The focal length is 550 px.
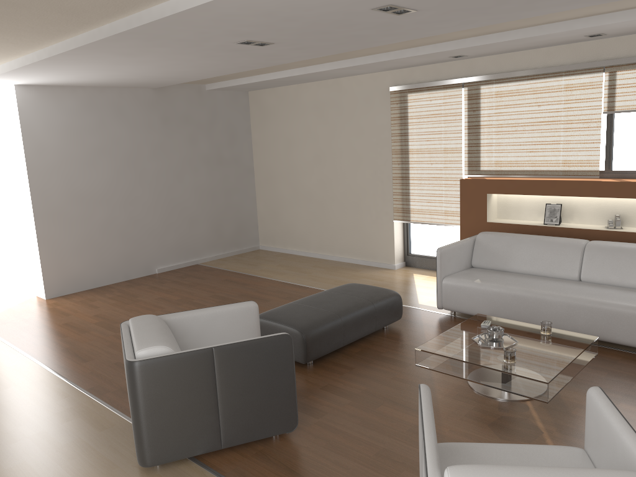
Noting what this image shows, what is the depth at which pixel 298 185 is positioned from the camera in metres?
8.18

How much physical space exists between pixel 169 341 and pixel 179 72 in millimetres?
3737

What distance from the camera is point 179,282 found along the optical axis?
23.4 feet

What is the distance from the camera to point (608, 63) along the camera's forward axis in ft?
16.7

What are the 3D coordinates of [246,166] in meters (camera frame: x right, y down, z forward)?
(-1.13, -1.14, 8.69)

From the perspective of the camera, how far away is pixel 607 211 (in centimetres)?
547

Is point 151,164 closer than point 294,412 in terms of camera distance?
No

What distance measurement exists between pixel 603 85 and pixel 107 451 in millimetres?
5341

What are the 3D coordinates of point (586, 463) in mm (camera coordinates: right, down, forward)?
(1101, 922, 2263)

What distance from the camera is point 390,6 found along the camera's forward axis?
3337mm

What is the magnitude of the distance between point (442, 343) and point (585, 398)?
3.13 ft

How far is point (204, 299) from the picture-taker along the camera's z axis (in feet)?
20.6

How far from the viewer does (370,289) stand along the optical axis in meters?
5.08

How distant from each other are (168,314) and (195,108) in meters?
4.98

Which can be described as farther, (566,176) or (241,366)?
(566,176)

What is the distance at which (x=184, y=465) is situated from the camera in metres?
3.06

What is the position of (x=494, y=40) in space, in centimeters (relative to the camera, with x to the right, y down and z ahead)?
(160, -180, 500)

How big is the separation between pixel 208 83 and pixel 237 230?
226 cm

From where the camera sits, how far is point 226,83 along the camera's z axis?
7.69 m

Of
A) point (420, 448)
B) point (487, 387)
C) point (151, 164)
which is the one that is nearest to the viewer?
point (420, 448)

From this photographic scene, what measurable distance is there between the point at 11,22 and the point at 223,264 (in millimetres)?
4812

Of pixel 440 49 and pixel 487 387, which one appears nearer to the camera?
pixel 487 387

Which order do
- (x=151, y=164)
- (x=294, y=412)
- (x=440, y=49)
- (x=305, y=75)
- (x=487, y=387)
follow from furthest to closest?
(x=151, y=164) → (x=305, y=75) → (x=440, y=49) → (x=487, y=387) → (x=294, y=412)
